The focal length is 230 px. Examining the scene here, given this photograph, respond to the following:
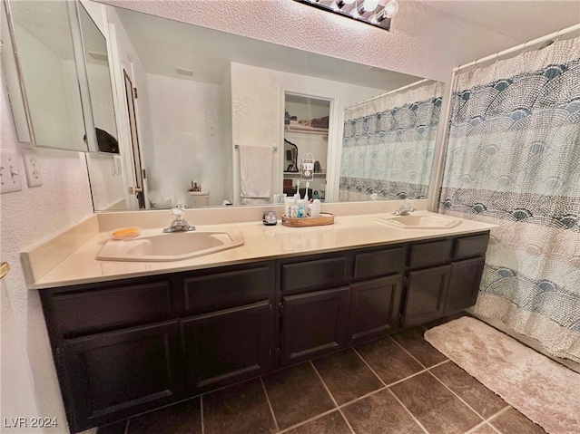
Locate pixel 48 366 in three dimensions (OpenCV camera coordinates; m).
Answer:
(-0.82, 0.51, 0.79)

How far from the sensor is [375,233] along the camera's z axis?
1.42 meters

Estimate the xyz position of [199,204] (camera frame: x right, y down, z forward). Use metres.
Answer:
(-0.55, -0.08, 1.41)

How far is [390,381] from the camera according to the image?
1.34 meters

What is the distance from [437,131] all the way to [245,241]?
1.94m

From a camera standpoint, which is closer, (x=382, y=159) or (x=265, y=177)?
(x=265, y=177)

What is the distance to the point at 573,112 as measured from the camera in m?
1.31

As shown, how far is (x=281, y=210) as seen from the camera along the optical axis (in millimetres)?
1622

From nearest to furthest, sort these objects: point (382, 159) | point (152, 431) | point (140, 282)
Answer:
point (140, 282), point (152, 431), point (382, 159)

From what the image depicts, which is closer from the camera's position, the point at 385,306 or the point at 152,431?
the point at 152,431

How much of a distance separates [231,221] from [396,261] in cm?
104

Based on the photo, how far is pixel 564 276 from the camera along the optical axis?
1407 millimetres

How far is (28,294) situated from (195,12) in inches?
56.0

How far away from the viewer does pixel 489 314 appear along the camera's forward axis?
1793 mm

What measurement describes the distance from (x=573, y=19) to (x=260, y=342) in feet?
9.84

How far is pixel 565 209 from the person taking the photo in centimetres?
137

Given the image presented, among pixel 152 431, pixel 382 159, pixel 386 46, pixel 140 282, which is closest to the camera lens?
pixel 140 282

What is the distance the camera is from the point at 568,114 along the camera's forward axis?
1.32 m

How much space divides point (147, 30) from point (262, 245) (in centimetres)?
123

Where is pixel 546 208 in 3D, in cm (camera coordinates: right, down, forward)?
(160, -5, 144)

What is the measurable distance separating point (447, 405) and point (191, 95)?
215cm

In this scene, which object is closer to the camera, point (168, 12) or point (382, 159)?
point (168, 12)

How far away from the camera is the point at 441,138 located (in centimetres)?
205
